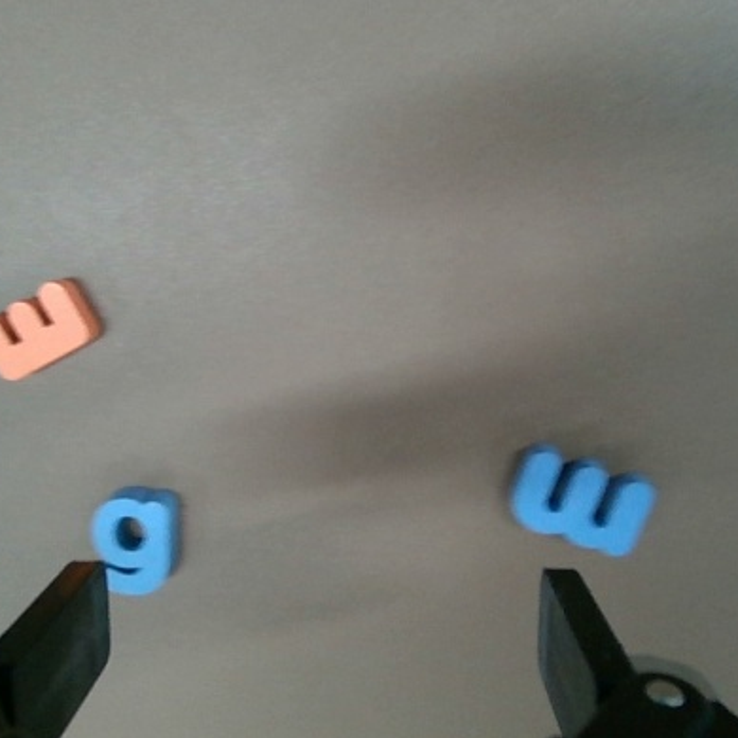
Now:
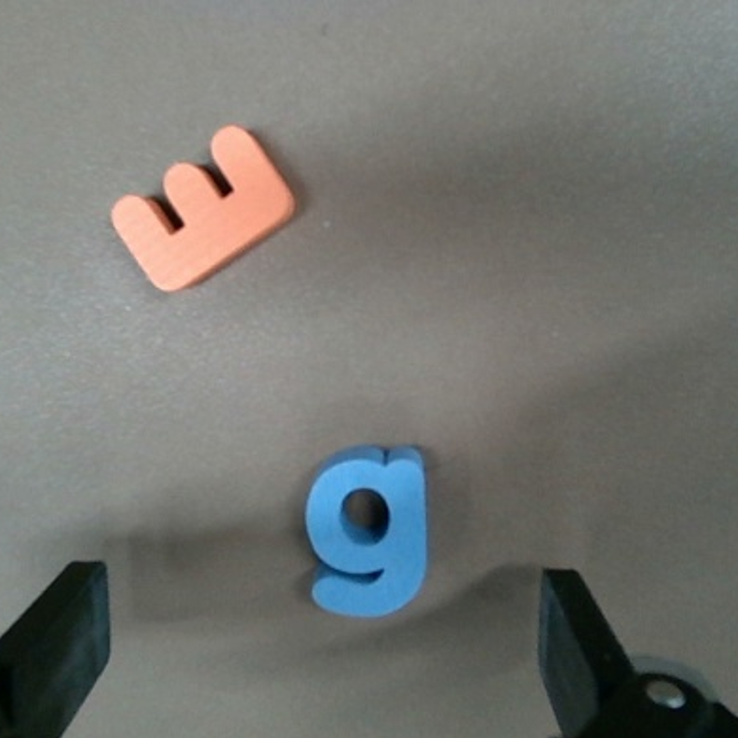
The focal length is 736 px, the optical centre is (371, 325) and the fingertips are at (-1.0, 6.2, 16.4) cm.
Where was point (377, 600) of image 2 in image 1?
[139, 585]
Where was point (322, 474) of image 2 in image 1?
[102, 506]
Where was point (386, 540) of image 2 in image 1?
[143, 548]
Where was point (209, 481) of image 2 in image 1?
[36, 507]
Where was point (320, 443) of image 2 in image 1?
[108, 483]
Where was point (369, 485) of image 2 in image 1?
[132, 514]
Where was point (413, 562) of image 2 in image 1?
[160, 563]
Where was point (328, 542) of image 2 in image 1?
[105, 548]
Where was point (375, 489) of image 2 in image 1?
[136, 517]
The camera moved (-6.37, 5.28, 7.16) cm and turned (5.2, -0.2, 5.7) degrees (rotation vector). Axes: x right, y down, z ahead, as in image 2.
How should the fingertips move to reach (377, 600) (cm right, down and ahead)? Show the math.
In image 1: (139, 585)
Lens distortion: small
Without the rotation = (139, 585) rotated by (-5.2, 0.2, -5.7) degrees = (164, 685)
Disparity in x = 164 − 377 = -213 px
Pixels from centre = 164 − 371 = -207 px
Depth = (focal length × move right − pixels from centre × move ahead) / disparity = (736 × (-6.37) − (-207) × 7.16) / (-213) = (-4688.32 − (-1482.12)) / (-213) = -3206.2 / (-213) = 15.1 cm
Right of the camera = (x − centre x) × depth / focal length = (377 − 371) × 15.1 / 736 = 0.1 cm
Down from the camera = (y − centre y) × depth / focal length = (600 − 325) × 15.1 / 736 = 5.6 cm
From the fingertips = (right, down, depth) − fingertips = (0.1, 5.6, 15.1) − (-1.0, 6.2, 16.4) = (1.1, -0.6, -1.3) cm
Between the fingers? yes
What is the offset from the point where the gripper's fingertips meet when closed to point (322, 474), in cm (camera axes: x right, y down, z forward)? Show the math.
In image 1: (102, 506)
Lens distortion: small
Without the rotation = (102, 506) rotated by (-5.2, 0.2, -5.7) degrees = (120, 605)
Disparity in x = 120 − 322 = -202 px
Pixels from centre = 120 − 371 = -251 px
Depth = (focal length × move right − pixels from centre × move ahead) / disparity = (736 × (-6.37) − (-251) × 7.16) / (-202) = (-4688.32 − (-1797.16)) / (-202) = -2891.16 / (-202) = 14.3 cm
Right of the camera = (x − centre x) × depth / focal length = (322 − 371) × 14.3 / 736 = -1.0 cm
Down from the camera = (y − centre y) × depth / focal length = (474 − 325) × 14.3 / 736 = 2.9 cm
From the fingertips = (right, down, depth) − fingertips = (-1.0, 2.9, 14.3) − (-1.0, 6.2, 16.4) = (0.0, -3.3, -2.1) cm
Between the fingers? no
